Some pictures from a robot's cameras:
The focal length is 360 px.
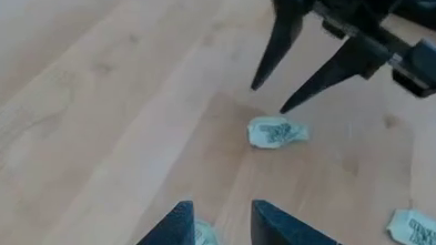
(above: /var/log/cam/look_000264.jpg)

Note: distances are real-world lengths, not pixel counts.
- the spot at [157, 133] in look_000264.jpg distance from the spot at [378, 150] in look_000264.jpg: 199 millimetres
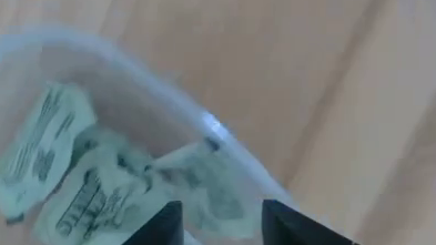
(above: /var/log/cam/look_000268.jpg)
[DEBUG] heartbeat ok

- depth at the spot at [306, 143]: 154 millimetres
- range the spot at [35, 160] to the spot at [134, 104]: 41 millimetres
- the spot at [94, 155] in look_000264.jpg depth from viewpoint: 254 millimetres
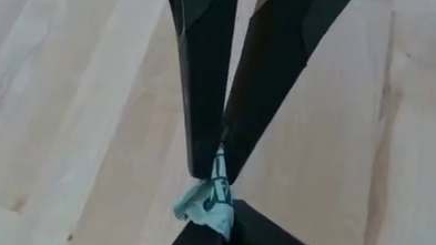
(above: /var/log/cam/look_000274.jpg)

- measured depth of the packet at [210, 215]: 91 millimetres
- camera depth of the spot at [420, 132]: 251 millimetres
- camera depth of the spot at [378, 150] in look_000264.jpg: 332 millimetres
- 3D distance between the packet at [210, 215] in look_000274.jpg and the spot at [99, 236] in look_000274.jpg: 168 millimetres
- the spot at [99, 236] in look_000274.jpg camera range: 230 millimetres
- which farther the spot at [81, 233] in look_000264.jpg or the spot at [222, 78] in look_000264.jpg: the spot at [222, 78] in look_000264.jpg
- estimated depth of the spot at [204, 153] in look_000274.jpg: 94 millimetres
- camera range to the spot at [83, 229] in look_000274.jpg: 233 millimetres
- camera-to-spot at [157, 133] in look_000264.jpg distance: 283 millimetres
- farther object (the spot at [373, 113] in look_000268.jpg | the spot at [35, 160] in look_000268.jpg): the spot at [373, 113] in look_000268.jpg
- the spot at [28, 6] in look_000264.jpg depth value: 342 millimetres
